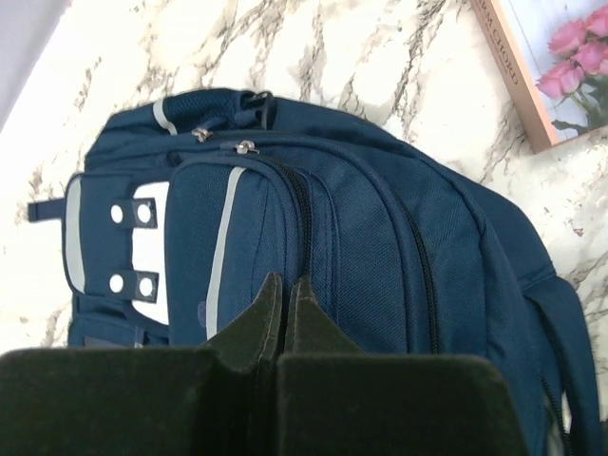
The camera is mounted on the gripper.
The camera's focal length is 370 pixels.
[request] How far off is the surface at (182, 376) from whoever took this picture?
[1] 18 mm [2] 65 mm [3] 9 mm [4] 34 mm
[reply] 4
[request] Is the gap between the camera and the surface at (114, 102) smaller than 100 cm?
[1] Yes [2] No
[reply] 1
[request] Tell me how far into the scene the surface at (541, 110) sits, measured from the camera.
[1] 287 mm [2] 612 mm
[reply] 1
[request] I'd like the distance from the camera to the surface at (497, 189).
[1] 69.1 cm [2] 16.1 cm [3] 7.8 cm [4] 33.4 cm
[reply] 4
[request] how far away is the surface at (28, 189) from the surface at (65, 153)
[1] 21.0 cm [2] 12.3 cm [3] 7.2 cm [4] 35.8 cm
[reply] 3
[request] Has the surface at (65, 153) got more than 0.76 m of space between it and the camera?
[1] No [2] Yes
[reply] 1
